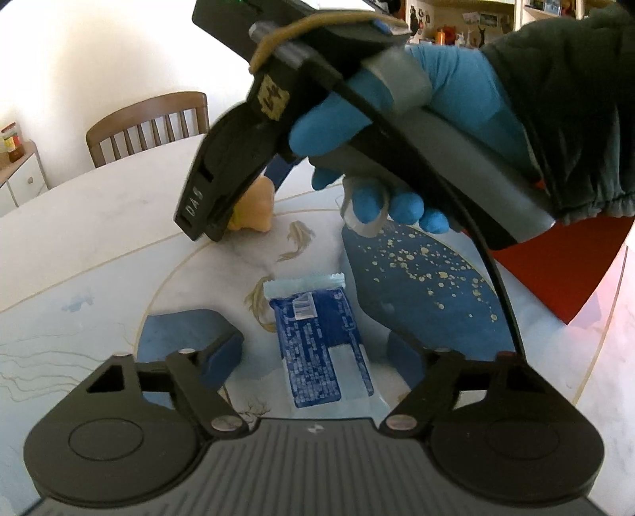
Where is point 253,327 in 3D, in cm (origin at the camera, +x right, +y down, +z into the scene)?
(-3.6, 3.8, 17.2)

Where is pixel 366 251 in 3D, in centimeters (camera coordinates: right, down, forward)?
(3.9, -0.9, 22.4)

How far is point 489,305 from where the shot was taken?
182 millimetres

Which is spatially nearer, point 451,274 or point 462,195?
point 462,195

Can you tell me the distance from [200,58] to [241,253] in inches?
39.65

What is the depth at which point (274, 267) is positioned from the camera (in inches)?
8.31

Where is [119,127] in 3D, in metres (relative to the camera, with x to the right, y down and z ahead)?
(-0.643, -0.450, 0.743)

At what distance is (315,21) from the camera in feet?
0.248

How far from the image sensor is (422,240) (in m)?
0.235

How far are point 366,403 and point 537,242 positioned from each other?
0.551 ft

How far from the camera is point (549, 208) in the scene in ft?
0.311

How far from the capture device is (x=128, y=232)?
0.248 m

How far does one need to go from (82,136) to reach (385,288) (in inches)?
44.89

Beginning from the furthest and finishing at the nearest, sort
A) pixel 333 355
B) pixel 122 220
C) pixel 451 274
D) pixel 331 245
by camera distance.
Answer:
pixel 122 220 > pixel 331 245 > pixel 451 274 > pixel 333 355

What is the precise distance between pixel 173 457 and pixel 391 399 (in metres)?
0.118

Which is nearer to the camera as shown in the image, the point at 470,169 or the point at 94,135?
the point at 470,169

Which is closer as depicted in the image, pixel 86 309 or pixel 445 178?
pixel 445 178

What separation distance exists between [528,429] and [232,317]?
0.165 m

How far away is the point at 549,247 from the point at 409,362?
15.1cm

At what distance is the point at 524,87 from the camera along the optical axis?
7.5 centimetres

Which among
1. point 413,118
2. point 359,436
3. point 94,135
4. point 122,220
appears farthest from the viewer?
point 94,135

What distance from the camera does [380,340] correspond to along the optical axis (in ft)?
0.540

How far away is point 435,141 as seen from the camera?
0.103 meters
